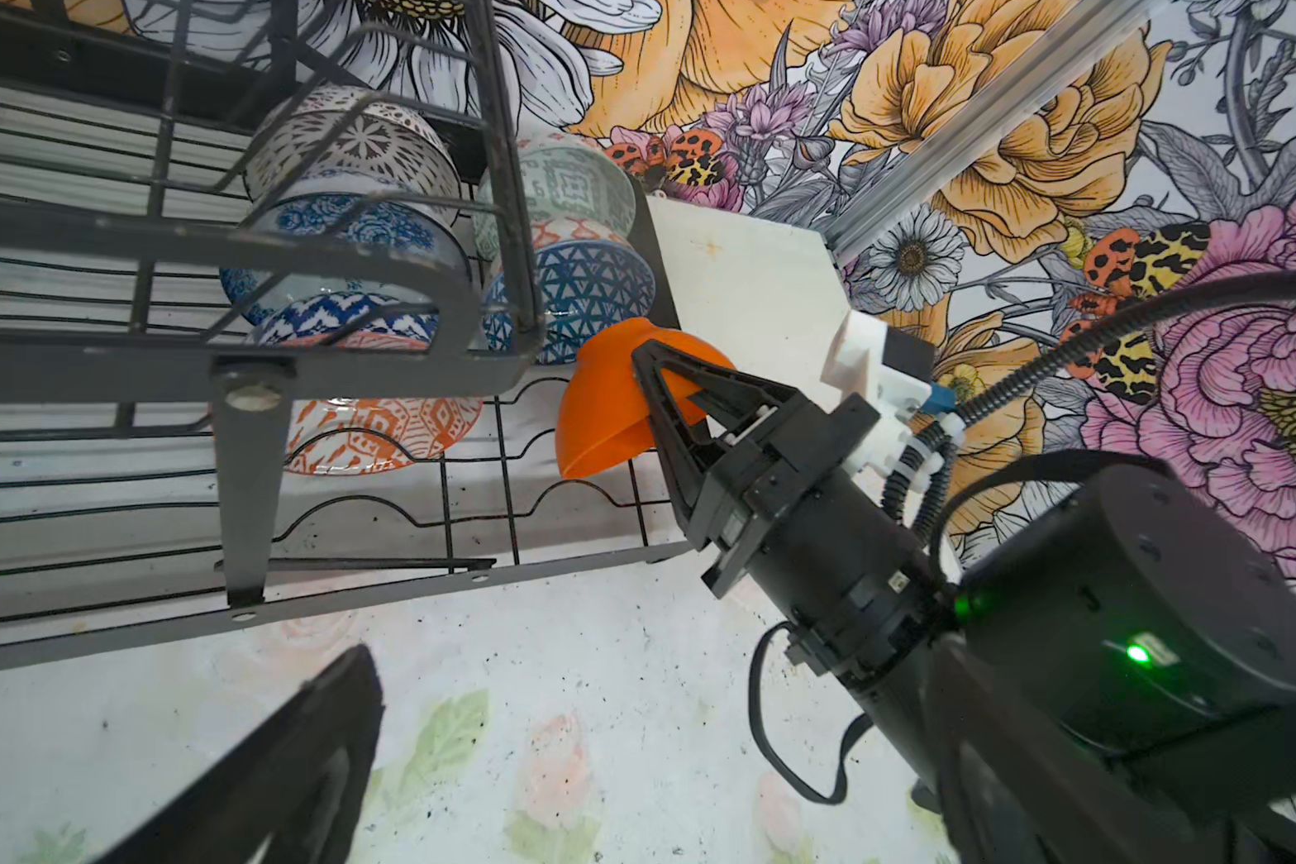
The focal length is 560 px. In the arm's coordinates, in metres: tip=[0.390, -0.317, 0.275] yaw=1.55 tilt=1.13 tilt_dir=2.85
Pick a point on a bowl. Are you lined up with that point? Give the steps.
Bowl: pixel (596, 279)
Where the gripper would land if it went straight down: (387, 742)
Error right in the picture ~ 0.045 m
Error up in the picture ~ 0.214 m
Picture right, in the arm's axes = (cos(yaw), sin(yaw)) = (cos(1.55), sin(1.55)) = (0.021, 1.000)
Picture up, in the arm's axes = (-sin(yaw), cos(yaw)) = (-1.000, 0.021)
Move = error right * picture right + error up * picture up = 0.045 * (0.021, 1.000) + 0.214 * (-1.000, 0.021) = (-0.213, 0.049) m
Target = tip + move = (0.390, -0.317) + (-0.213, 0.049) = (0.177, -0.268) m
Distance to move = sqrt((-0.213)**2 + 0.049**2) = 0.219 m
Lined up (within 0.02 m)? 0.219 >= 0.02, so no
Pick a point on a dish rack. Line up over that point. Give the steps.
Dish rack: pixel (11, 334)
Where the gripper would land if it went straight down: (387, 742)
Error right in the picture ~ -0.100 m
Error up in the picture ~ 0.037 m
Picture right, in the arm's axes = (cos(yaw), sin(yaw)) = (cos(1.55), sin(1.55)) = (0.021, 1.000)
Picture up, in the arm's axes = (-sin(yaw), cos(yaw)) = (-1.000, 0.021)
Move = error right * picture right + error up * picture up = -0.100 * (0.021, 1.000) + 0.037 * (-1.000, 0.021) = (-0.039, -0.099) m
Target = tip + move = (0.390, -0.317) + (-0.039, -0.099) = (0.351, -0.416) m
Distance to move = sqrt((-0.039)**2 + (-0.099)**2) = 0.106 m
Lined up before moving (within 0.02 m)? 0.106 >= 0.02, so no
